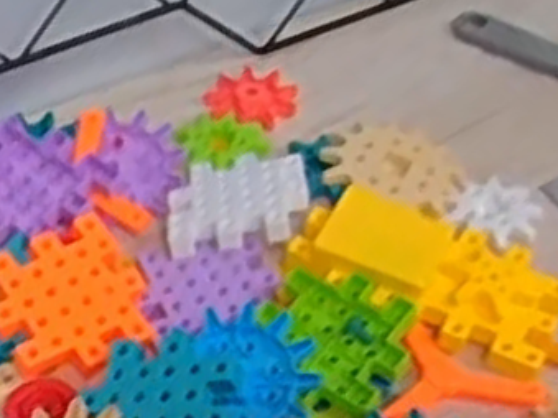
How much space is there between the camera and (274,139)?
26.61 inches

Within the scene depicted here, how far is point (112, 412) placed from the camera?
508 mm

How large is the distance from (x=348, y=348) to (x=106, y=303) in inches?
4.42

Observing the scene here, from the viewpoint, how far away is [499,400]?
53.4cm

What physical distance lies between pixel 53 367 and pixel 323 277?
0.132 m

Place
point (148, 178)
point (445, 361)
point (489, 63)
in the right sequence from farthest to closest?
point (489, 63) > point (148, 178) > point (445, 361)

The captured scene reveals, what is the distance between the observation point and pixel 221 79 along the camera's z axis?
2.314 feet

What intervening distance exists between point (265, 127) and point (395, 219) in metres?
0.117

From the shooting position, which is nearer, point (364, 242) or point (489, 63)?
point (364, 242)

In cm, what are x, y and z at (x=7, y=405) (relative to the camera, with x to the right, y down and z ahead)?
(-12.0, 8.7, 53.5)

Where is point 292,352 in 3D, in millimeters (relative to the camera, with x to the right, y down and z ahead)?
(6, 62, 524)

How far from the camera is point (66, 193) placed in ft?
2.020

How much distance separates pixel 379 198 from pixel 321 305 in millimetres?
85

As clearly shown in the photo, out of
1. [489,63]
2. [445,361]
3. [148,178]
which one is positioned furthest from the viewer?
[489,63]

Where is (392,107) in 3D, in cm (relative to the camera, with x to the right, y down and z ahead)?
(6.4, -5.7, 69.6)

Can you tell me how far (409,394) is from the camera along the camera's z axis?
1.758 feet

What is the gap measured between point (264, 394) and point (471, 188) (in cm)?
18.2

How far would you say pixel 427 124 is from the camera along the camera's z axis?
68.7 centimetres

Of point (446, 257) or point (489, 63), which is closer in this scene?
point (446, 257)

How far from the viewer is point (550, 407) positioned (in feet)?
1.734

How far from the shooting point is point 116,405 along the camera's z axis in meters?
0.510

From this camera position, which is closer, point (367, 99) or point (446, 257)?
point (446, 257)

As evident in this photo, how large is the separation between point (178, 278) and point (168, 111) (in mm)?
141
